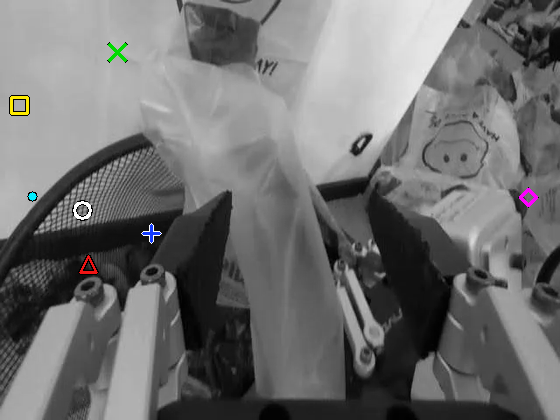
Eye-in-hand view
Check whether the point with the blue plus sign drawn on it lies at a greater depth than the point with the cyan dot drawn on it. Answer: yep
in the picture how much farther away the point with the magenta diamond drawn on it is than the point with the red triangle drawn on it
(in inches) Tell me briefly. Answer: Around 8.7in deeper.
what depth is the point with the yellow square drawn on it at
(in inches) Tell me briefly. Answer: Around 11.9in.
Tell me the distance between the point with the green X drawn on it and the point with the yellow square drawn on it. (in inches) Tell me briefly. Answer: Approximately 4.3in.
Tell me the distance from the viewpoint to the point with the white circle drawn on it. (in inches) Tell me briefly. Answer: Close to 16.8in.
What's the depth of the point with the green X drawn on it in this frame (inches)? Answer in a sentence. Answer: It's 12.3in away.
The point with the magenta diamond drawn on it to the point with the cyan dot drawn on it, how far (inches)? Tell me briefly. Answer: Somewhere around 39.3in.
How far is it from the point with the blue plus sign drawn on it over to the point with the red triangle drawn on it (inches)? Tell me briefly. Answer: Looks like 4.1in.
